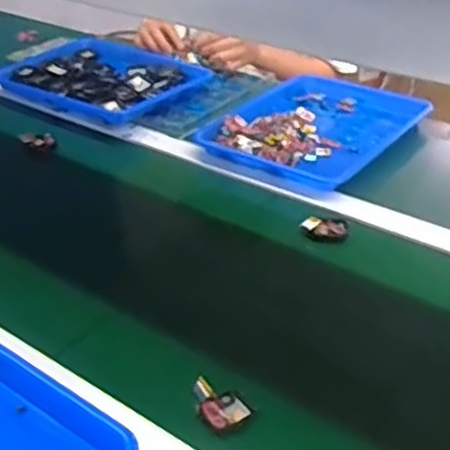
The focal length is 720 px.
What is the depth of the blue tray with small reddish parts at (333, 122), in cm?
112.2
